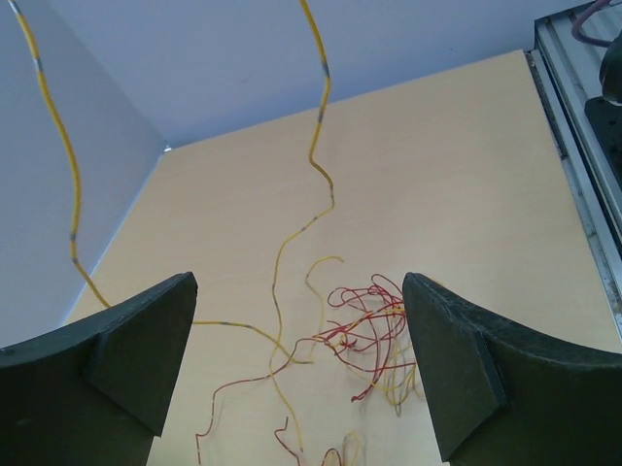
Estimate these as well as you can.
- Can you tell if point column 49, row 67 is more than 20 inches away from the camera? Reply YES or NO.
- YES
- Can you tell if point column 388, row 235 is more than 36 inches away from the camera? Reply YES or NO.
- NO
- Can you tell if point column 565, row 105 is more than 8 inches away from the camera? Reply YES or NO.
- YES
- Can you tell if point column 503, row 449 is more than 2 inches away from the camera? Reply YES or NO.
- YES
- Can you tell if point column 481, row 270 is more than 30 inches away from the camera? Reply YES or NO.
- NO
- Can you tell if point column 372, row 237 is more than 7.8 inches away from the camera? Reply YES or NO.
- YES
